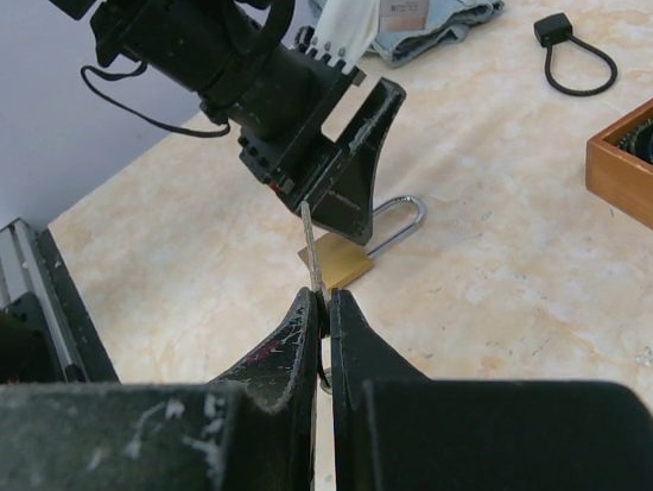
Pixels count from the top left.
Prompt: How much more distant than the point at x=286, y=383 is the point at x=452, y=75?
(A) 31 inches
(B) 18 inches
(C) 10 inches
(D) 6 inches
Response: B

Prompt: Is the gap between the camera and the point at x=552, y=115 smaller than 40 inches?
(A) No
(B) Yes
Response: B

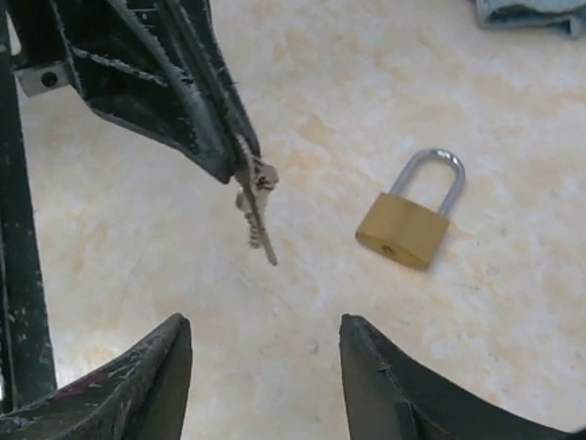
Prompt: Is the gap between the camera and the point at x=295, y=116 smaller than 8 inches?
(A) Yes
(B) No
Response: B

